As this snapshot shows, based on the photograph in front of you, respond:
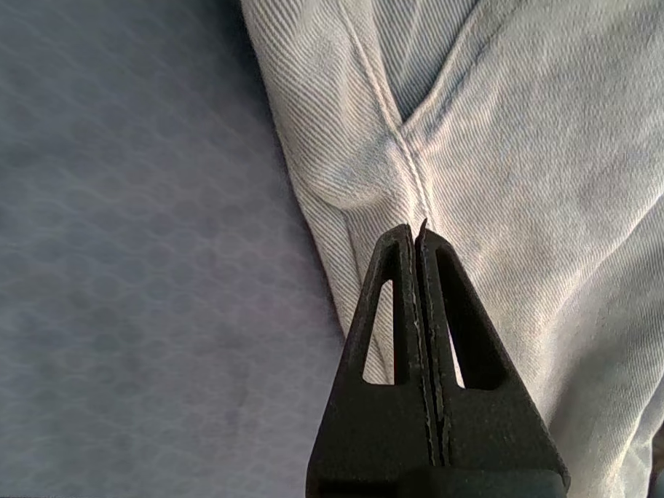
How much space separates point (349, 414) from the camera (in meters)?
0.076

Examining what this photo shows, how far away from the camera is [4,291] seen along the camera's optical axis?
0.120 meters

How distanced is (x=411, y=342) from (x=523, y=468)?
2.9cm

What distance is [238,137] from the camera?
0.443ft

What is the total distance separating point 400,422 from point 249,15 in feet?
0.327

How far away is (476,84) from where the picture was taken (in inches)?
6.04

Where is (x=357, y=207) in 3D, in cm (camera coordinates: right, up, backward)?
(0.8, 1.3, -14.4)

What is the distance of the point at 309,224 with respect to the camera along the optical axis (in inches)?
5.87

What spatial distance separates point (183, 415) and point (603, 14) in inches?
7.25

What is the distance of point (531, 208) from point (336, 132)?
0.087m

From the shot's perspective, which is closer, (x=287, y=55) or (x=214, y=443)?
(x=287, y=55)

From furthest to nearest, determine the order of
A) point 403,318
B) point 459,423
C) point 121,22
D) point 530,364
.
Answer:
point 530,364 > point 121,22 > point 403,318 > point 459,423

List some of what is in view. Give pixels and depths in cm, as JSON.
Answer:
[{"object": "trousers", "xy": [559, 170], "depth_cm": 16.9}]

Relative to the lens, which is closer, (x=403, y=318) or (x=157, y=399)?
(x=403, y=318)

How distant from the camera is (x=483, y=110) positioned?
15.8cm

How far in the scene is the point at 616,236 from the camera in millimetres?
184

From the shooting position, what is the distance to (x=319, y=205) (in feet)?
0.474

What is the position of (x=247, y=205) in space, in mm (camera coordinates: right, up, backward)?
(-25, 13, -141)
